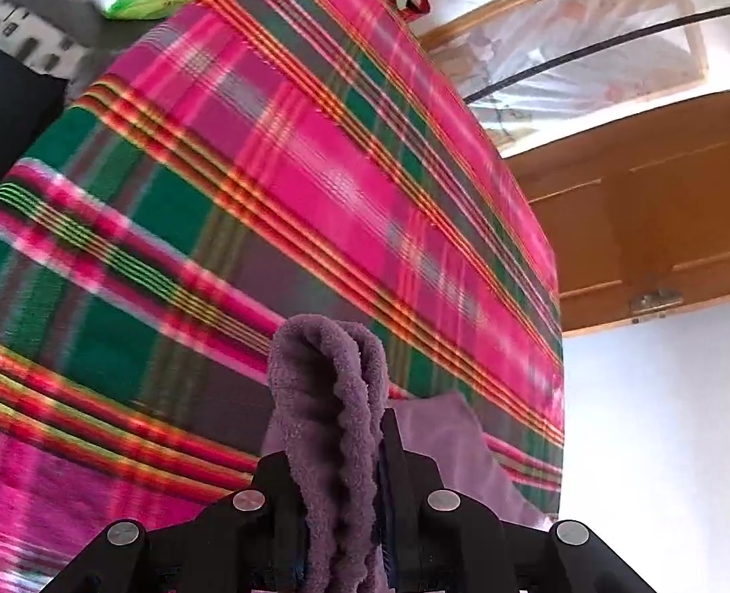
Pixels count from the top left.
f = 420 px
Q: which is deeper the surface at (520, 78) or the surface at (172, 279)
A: The surface at (520, 78)
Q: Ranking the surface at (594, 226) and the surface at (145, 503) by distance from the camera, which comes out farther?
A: The surface at (594, 226)
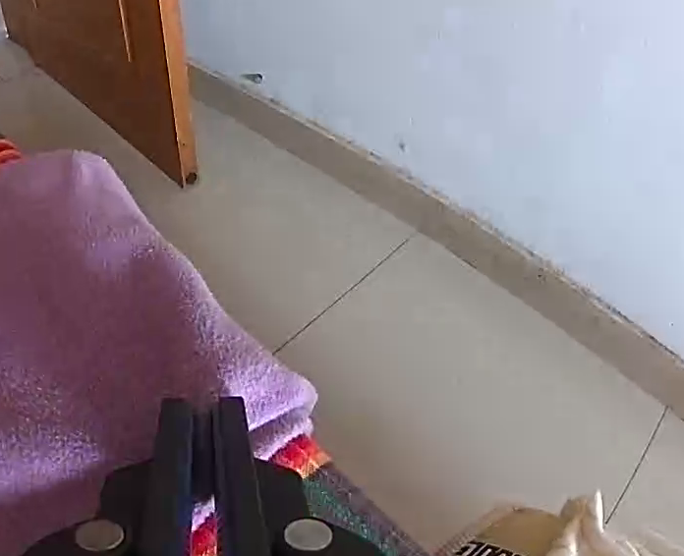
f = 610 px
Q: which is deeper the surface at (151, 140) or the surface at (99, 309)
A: The surface at (151, 140)
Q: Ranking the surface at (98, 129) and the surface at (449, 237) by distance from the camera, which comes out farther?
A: The surface at (98, 129)
